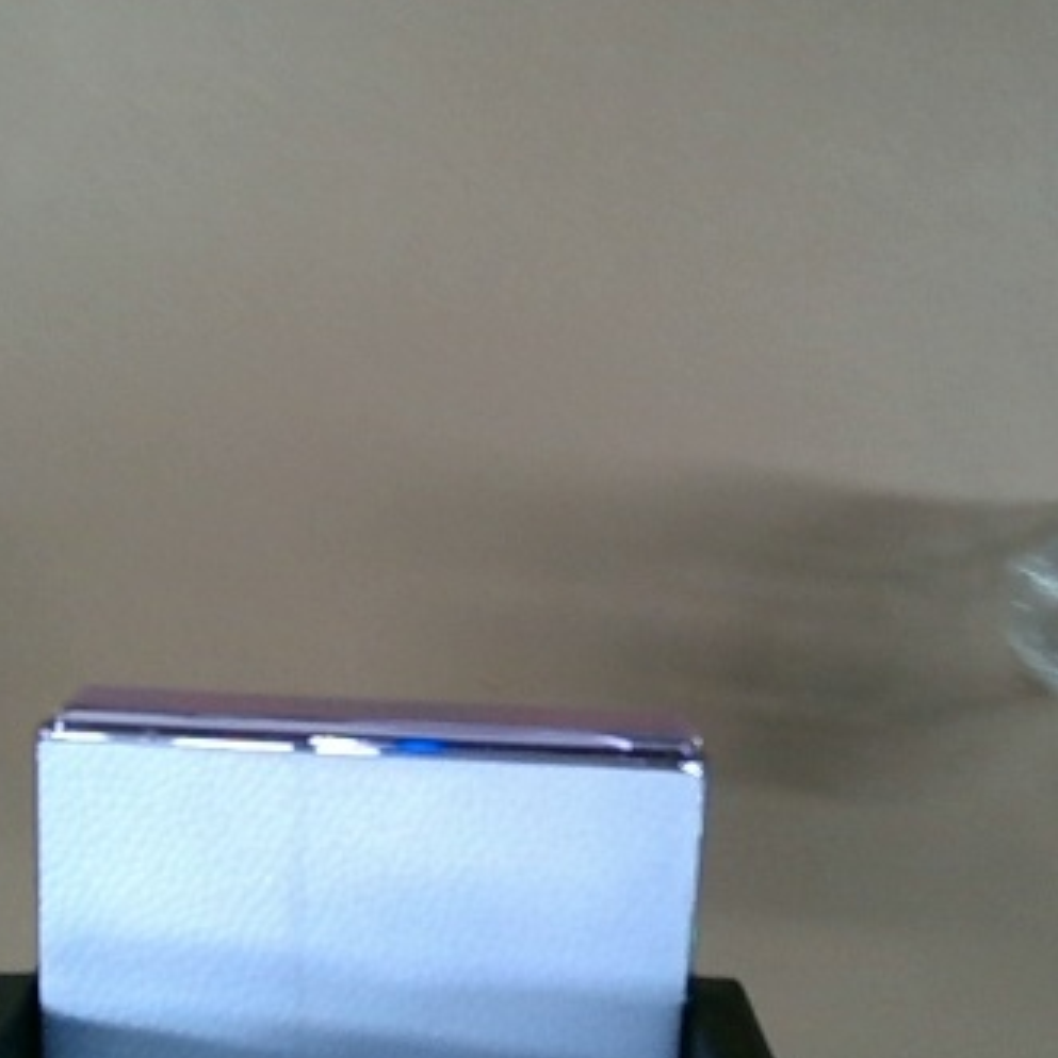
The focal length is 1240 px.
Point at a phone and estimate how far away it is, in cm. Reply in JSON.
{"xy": [365, 950], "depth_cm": 13.6}
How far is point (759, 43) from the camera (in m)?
0.351
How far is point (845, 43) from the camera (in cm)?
35.2
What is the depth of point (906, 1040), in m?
0.439
